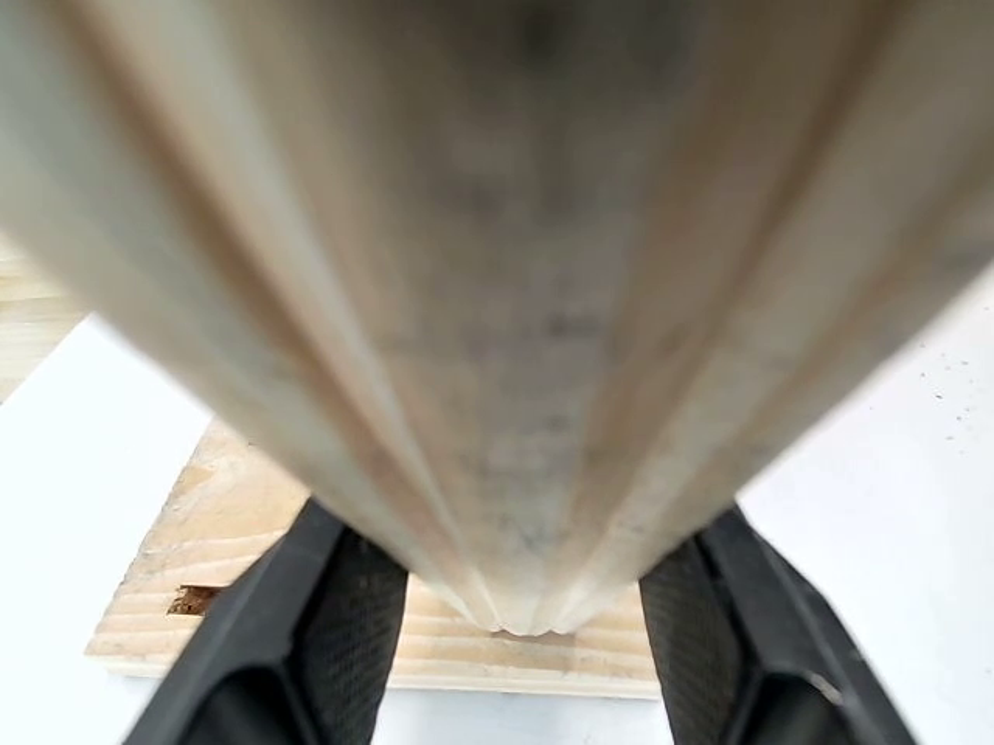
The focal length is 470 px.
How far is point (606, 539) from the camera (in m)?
0.065
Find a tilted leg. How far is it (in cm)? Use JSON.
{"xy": [513, 280], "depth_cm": 3.6}
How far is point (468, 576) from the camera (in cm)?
7.4
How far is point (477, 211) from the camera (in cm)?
3.3
